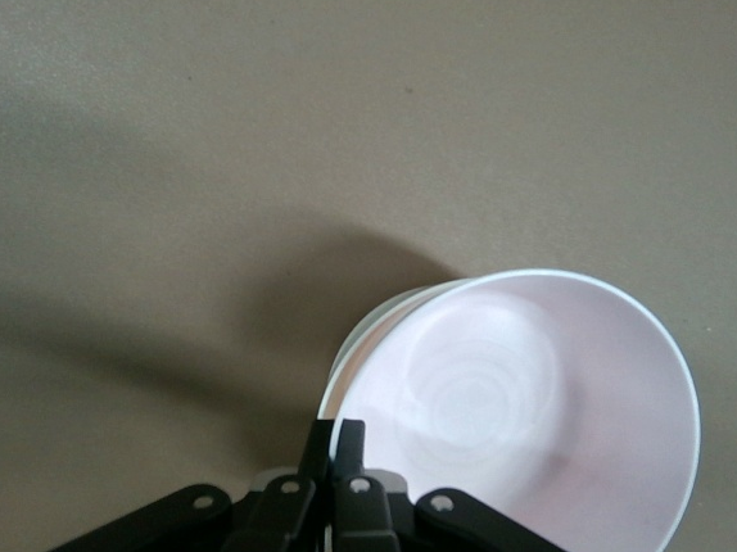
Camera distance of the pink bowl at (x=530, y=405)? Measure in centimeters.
20.1
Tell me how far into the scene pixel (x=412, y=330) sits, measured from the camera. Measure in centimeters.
18.9
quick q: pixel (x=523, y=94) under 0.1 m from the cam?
No.
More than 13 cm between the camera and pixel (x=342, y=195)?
Yes.
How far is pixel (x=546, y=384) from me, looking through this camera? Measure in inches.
7.8
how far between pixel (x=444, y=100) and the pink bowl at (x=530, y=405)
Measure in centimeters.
13.0
